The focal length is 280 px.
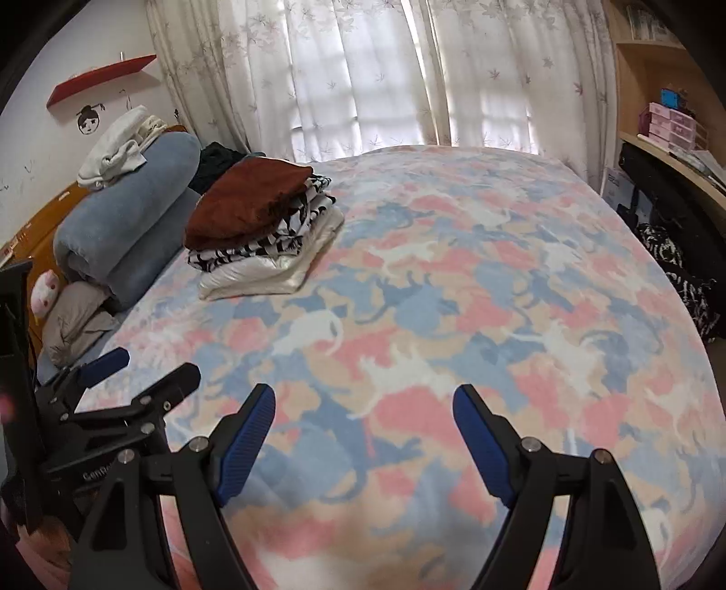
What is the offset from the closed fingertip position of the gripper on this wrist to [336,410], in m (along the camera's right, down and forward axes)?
(-0.036, 0.091, 0.219)

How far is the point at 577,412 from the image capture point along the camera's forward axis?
27.0cm

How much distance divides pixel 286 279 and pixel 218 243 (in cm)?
16.8

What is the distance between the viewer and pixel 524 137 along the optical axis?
1.001 meters

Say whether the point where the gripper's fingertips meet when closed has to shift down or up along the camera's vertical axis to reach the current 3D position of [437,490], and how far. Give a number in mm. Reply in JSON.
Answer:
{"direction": "down", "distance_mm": 155}

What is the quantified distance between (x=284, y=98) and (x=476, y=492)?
1657 mm

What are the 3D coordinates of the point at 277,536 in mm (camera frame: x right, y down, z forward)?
(-93, 243, 218)

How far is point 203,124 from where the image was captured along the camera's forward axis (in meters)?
1.146

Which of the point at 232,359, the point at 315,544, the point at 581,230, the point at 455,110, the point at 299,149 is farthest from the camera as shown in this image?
the point at 299,149

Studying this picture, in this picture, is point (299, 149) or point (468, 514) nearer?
point (468, 514)

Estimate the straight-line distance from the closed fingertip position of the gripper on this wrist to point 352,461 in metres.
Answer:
0.211

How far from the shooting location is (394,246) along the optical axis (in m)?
0.593

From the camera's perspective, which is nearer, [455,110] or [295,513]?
[295,513]

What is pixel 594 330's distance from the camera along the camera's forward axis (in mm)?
345

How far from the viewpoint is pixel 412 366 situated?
1.248ft

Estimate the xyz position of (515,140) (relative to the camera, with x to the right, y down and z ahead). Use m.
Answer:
(0.752, -0.858, 1.030)

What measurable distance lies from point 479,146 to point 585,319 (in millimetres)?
1041

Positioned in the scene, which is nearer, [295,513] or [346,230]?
[295,513]

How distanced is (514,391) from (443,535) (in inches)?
8.02

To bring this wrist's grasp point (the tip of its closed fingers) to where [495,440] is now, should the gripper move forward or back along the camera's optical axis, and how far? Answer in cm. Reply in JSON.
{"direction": "back", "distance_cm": 5.1}

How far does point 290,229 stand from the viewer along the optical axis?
0.499m

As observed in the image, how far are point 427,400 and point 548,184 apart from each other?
0.831 m

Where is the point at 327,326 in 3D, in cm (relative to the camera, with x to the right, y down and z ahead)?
(-6.0, 2.2, 46.4)

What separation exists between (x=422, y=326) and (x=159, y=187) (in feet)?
2.961

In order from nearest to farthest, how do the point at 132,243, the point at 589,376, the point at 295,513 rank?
1. the point at 295,513
2. the point at 589,376
3. the point at 132,243

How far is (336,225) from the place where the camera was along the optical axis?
2.192 feet

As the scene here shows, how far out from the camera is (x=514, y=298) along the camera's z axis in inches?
17.00
